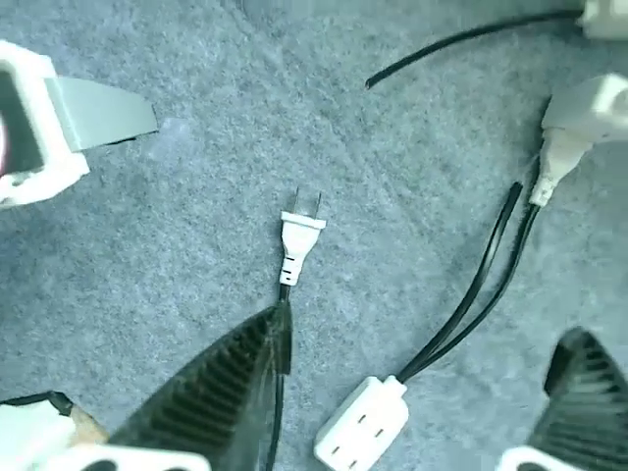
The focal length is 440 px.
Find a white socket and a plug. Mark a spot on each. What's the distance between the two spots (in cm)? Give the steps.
White socket: pixel (362, 430), depth ~ 25.3 cm
Plug: pixel (299, 238), depth ~ 25.2 cm
Gap in the image plane ~ 11.5 cm
Depth gap = 25.3 - 25.2 = 0.1 cm
Distance = sqrt(gap in the image plane**2 + depth gap**2) = sqrt(11.5**2 + 0.1**2) = 11.5 cm
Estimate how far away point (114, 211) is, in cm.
25.9
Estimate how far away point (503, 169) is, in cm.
26.0
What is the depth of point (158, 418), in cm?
8.6
